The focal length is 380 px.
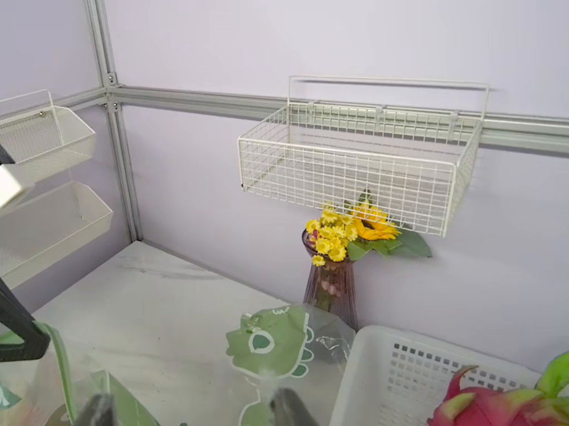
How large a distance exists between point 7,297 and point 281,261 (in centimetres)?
62.1

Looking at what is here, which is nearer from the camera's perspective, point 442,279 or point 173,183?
point 442,279

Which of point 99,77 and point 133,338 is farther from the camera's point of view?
point 99,77

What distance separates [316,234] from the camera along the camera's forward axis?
0.607m

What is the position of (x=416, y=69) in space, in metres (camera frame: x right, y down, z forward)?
(0.167, -0.180, 0.558)

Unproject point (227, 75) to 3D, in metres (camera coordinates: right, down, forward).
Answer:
(-0.109, -0.242, 0.695)

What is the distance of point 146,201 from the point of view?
3.177 feet

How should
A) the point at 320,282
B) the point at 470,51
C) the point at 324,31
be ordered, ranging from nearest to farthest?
1. the point at 470,51
2. the point at 324,31
3. the point at 320,282

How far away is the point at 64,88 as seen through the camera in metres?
0.750

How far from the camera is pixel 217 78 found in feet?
2.318

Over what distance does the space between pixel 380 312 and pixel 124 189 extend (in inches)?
26.52

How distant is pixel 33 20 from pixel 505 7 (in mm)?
781

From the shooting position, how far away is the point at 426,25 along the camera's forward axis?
1.747 ft

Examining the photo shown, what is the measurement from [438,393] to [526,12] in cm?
47.2

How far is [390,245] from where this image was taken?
0.599m

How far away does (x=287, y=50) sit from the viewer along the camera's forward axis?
2.044ft

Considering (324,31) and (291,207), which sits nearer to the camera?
(324,31)

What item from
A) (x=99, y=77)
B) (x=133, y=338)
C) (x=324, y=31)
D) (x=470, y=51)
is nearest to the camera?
(x=470, y=51)

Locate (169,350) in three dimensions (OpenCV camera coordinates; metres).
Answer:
(-0.221, 0.245, 0.697)

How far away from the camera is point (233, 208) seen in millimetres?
826

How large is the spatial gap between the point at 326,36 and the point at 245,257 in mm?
466

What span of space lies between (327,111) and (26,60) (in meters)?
0.604

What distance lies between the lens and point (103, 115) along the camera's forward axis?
2.826ft
